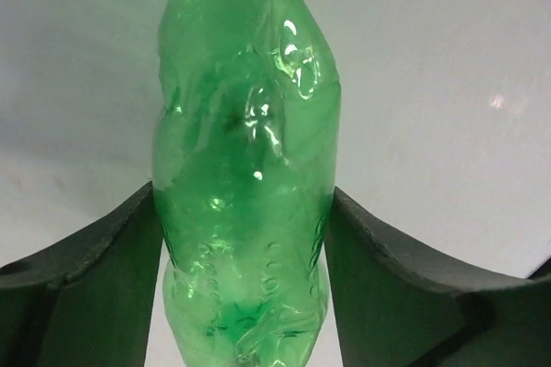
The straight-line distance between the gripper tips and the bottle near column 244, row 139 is 0.055m.
